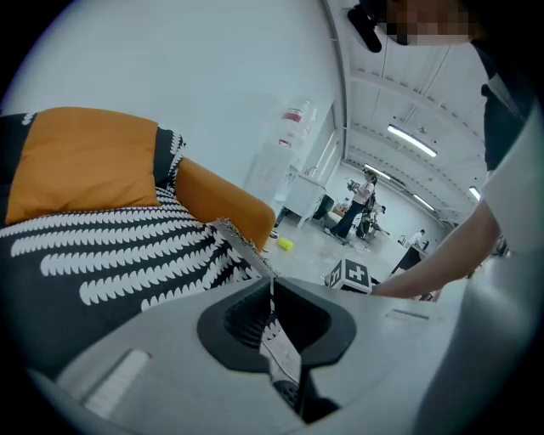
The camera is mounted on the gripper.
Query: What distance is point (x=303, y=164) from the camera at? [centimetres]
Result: Point (x=303, y=164) sits about 207 centimetres away.
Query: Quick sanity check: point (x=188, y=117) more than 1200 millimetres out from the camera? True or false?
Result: false
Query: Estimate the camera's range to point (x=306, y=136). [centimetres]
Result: Its depth is about 94 centimetres.
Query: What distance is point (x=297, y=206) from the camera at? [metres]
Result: It's 2.06 metres away.
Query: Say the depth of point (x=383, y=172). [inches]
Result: Approximately 167 inches.
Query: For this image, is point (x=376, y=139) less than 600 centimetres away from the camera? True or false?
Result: true
